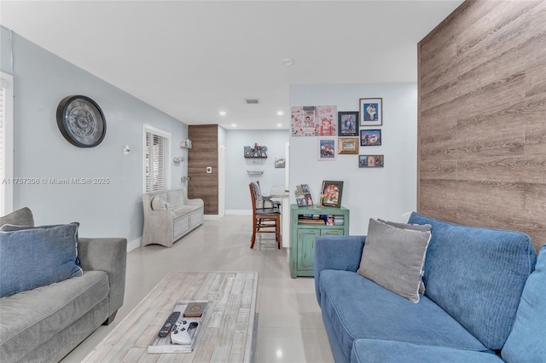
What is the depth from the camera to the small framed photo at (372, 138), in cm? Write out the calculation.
Edges: (359, 137), (381, 137)
Physical size across the view: about 30.0 cm
Apparent size = 381 - 359 = 22 px
Focal length: about 250 px
Distance from the camera = focal length * physical size / apparent size = 250 * 30.0 / 22 = 340.9 cm
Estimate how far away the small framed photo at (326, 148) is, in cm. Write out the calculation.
Edges: (327, 138), (327, 159)
Physical size across the view: about 29.1 cm
Apparent size = 159 - 138 = 21 px
Distance from the camera = focal length * physical size / apparent size = 250 * 29.1 / 21 = 346.4 cm
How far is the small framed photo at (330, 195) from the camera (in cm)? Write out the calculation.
Edges: (332, 180), (332, 207)
Physical size across the view: about 35.7 cm
Apparent size = 207 - 180 = 27 px
Distance from the camera = focal length * physical size / apparent size = 250 * 35.7 / 27 = 330.6 cm
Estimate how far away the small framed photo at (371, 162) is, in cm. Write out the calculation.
Edges: (358, 161), (384, 161)
Physical size across the view: about 35.3 cm
Apparent size = 384 - 358 = 26 px
Distance from the camera = focal length * physical size / apparent size = 250 * 35.3 / 26 = 339.4 cm
